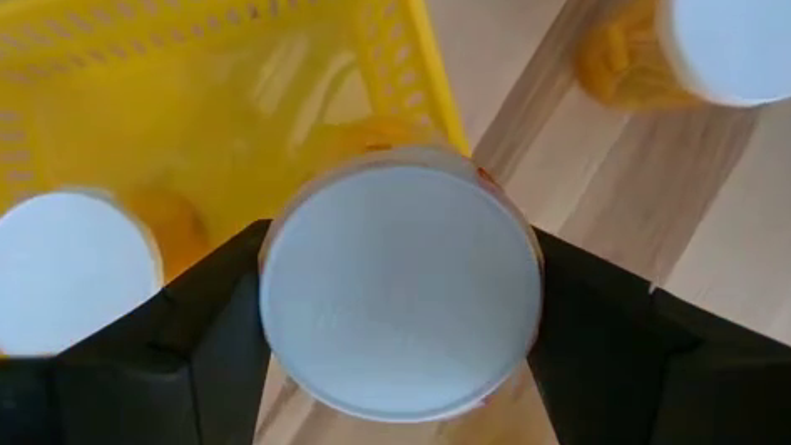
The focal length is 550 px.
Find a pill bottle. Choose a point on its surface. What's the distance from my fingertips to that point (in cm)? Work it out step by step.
Where the fingertips would meet: pixel (401, 241), depth ~ 10.9 cm
Pill bottle: pixel (400, 290), depth ~ 8.5 cm
Forward = object depth - fingertip depth = 8.5 - 10.9 = -2.4 cm
Right of the fingertips ~ -0.2 cm
Down from the fingertips ~ 0.4 cm
Straight-line distance = sqrt(forward**2 + right**2 + down**2) = sqrt((-2.4)**2 + (-0.2)**2 + 0.4**2) = 2.4 cm
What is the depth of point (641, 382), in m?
0.063
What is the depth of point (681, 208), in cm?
20.5
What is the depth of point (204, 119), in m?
0.200
